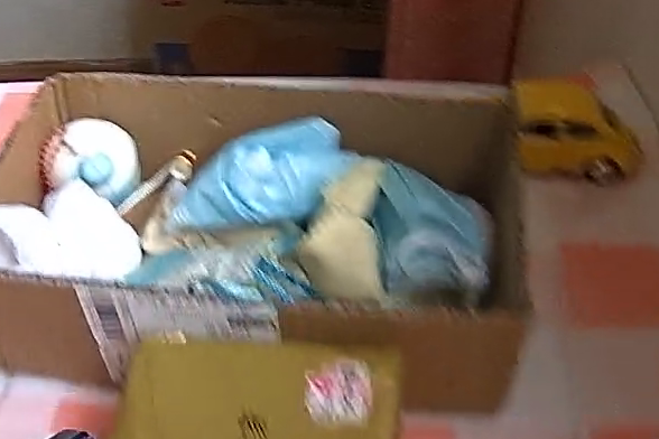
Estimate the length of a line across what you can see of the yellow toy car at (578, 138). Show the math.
True span ≈ 5.0 cm
Opposite edges: (578, 83), (578, 173)
Span in pixels = 173 − 83 = 90 px
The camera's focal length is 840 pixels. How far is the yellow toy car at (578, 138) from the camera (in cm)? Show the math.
Depth = focal length × true span / span in pixels = 840 × 5.0 / 90 = 46.7 cm
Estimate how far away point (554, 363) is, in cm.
35.8
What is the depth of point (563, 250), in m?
0.413
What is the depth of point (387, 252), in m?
0.344
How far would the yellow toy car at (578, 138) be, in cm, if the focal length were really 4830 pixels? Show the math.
Depth = focal length × true span / span in pixels = 4830 × 5.0 / 90 = 268.3 cm
